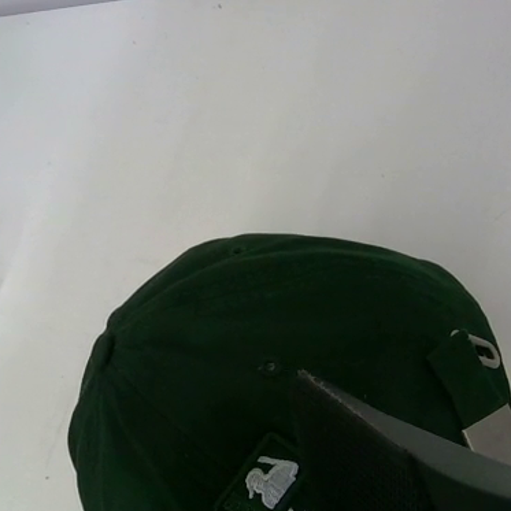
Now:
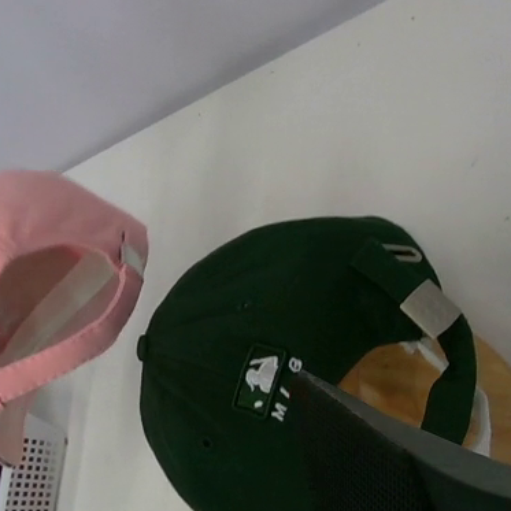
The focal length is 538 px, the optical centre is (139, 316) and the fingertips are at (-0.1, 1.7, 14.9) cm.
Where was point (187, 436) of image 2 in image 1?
[135, 508]
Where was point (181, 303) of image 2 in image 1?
[175, 313]
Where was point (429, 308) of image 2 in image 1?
[496, 444]
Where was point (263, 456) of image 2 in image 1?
out of view
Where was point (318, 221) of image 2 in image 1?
[393, 266]
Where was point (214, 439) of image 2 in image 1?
out of view
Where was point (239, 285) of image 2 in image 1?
[267, 329]
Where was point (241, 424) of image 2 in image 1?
out of view
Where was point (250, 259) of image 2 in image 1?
[288, 291]
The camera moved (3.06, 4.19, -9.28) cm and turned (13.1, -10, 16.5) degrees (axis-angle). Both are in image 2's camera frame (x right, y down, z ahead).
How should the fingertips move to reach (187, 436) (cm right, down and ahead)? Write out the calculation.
Match in image 1: (135, 508)
Lens distortion: small
Without the rotation = (135, 508) rotated by (-13.1, 10, -16.5) degrees = (317, 645)
Shift in y = 645 - 436 = 209 px
Pixels from centre = 645 - 316 = 329 px
Depth = (focal length * move down - pixels from centre * move ahead) / shift = (538 * 4.19 - 329 * (-9.28)) / 209 = (2254.22 - (-3053.12)) / 209 = 5307.34 / 209 = 25.4 cm
Right of the camera = (x - centre x) * depth / focal length = (187 - 139) * 25.4 / 538 = 2.3 cm
Down from the camera = (y - centre y) * depth / focal length = (436 - 316) * 25.4 / 538 = 5.7 cm
Offset = (right, down, depth) - fingertips = (2.3, 5.7, 25.4) - (-0.1, 1.7, 14.9) = (2.4, 4.0, 10.5) cm
Between the fingers? no
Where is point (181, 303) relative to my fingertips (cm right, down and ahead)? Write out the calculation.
Match in image 1: (175, 313)
Lens distortion: small
Without the rotation = (175, 313) rotated by (-13.1, 10, -16.5) degrees = (288, 413)
Shift in y = 413 - 303 = 110 px
Pixels from centre = 413 - 316 = 97 px
Depth = (focal length * move down - pixels from centre * move ahead) / shift = (538 * 4.19 - 97 * (-9.28)) / 110 = (2254.22 - (-900.16)) / 110 = 3154.38 / 110 = 28.7 cm
Right of the camera = (x - centre x) * depth / focal length = (181 - 139) * 28.7 / 538 = 2.2 cm
Down from the camera = (y - centre y) * depth / focal length = (303 - 316) * 28.7 / 538 = -0.7 cm
Offset = (right, down, depth) - fingertips = (2.2, -0.7, 28.7) - (-0.1, 1.7, 14.9) = (2.3, -2.4, 13.8) cm
Between the fingers? no
